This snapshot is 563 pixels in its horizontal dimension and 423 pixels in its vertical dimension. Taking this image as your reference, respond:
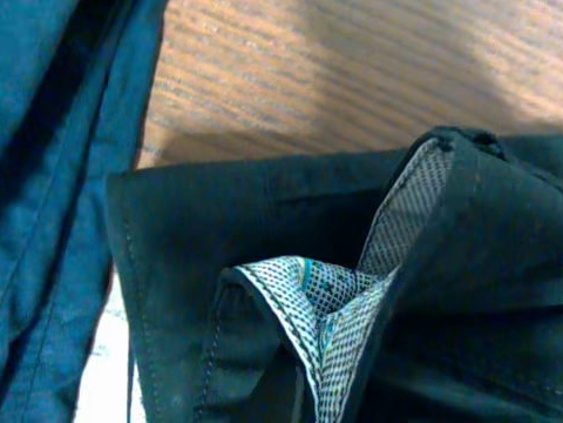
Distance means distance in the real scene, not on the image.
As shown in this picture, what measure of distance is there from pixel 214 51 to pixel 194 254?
6.9cm

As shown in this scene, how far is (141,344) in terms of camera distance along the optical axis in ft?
0.381

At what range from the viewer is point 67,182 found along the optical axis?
117 millimetres

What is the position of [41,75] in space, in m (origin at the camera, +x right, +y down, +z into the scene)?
(-0.057, -0.032, 0.096)

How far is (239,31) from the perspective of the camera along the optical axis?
5.21 inches

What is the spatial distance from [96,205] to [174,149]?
2.9 cm

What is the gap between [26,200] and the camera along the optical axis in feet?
0.371

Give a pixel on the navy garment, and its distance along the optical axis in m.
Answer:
(9, 176), 0.111 m

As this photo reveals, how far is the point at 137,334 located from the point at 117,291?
1.9cm

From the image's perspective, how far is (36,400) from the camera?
0.119 meters

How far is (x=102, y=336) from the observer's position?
0.423 feet

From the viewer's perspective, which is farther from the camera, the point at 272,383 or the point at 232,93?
the point at 232,93

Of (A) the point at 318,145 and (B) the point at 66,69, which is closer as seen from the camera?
(B) the point at 66,69

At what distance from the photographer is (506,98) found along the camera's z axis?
0.139m

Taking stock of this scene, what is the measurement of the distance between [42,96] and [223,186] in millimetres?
54

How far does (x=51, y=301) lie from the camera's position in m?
0.119

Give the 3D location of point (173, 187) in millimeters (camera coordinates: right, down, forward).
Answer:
(-32, -7, 118)
